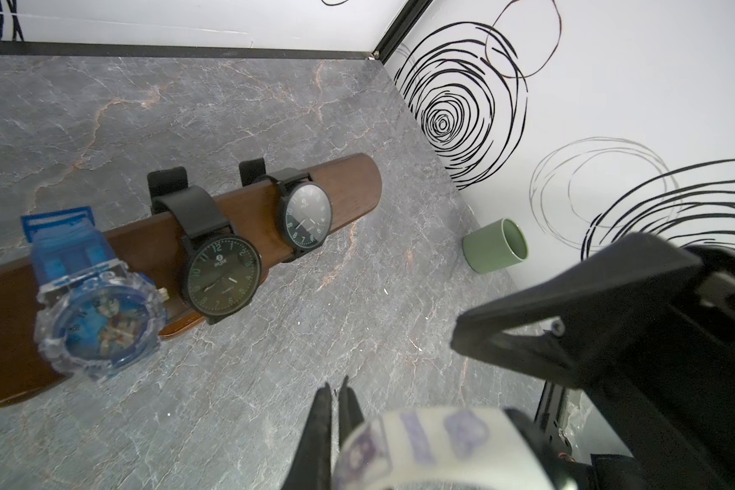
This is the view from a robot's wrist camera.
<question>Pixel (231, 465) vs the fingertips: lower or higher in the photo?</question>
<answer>lower</answer>
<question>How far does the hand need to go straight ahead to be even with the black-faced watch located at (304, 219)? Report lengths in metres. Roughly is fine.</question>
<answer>approximately 0.10 metres</answer>
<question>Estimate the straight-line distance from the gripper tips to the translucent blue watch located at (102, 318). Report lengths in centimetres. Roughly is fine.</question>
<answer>approximately 9 centimetres</answer>
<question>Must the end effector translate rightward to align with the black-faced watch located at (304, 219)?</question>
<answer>nope</answer>
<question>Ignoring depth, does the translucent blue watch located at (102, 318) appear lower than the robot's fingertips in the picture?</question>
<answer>nope</answer>
